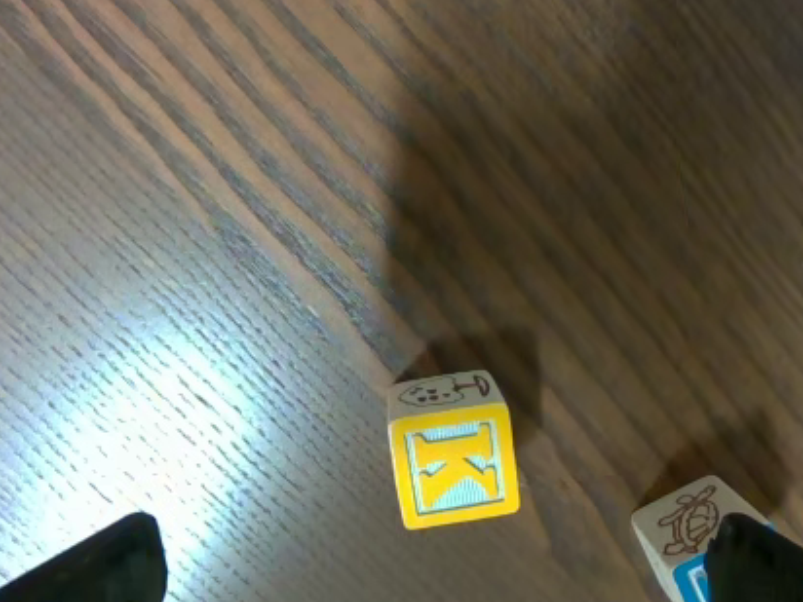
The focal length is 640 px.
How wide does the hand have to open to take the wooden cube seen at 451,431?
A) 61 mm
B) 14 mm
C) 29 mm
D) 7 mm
C) 29 mm

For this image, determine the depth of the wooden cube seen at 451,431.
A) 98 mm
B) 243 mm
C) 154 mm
C) 154 mm

